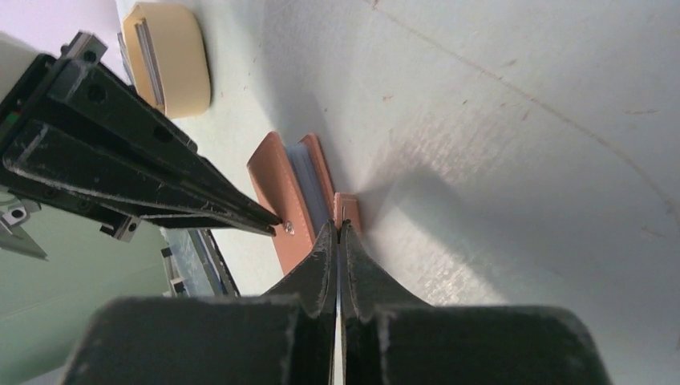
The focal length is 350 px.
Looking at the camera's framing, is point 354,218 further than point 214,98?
No

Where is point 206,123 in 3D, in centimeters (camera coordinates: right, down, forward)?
(-14.7, -7.5, 37.0)

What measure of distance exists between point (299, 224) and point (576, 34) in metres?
0.141

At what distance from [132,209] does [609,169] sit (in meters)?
0.216

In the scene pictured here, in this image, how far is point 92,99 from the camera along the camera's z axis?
151 millimetres

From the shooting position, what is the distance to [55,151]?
14.1 centimetres

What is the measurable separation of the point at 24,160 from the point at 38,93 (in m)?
0.029

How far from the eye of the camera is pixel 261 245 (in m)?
0.326

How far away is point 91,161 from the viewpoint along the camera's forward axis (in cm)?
15.3

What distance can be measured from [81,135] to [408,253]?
0.157m

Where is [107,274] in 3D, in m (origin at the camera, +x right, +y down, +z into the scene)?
(-1.176, 0.410, 1.711)

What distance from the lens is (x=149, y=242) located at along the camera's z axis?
5.725ft

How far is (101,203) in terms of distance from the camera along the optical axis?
17.6 cm

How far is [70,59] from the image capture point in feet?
0.483

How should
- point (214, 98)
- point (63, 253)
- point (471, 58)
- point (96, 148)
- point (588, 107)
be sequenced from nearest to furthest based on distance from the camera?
point (588, 107) → point (471, 58) → point (96, 148) → point (214, 98) → point (63, 253)

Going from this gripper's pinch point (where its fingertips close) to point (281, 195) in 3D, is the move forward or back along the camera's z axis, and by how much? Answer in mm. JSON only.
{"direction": "forward", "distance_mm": 46}

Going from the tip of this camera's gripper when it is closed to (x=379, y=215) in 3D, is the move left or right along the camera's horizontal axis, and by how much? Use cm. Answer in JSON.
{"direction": "right", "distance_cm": 1.9}

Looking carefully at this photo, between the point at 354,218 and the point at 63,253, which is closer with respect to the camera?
the point at 354,218

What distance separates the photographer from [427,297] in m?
0.154

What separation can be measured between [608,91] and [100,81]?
18.4cm

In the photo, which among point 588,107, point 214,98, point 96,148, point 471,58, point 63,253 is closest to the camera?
point 588,107

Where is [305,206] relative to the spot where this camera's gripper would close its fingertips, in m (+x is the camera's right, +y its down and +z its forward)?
(-0.018, -0.010, 0.033)

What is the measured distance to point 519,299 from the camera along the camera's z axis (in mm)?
116

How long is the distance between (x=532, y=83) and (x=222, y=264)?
1.520 ft

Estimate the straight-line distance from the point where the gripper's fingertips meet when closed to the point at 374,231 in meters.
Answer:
0.030

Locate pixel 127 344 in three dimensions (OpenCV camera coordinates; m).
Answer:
(-0.019, 0.013, 0.030)
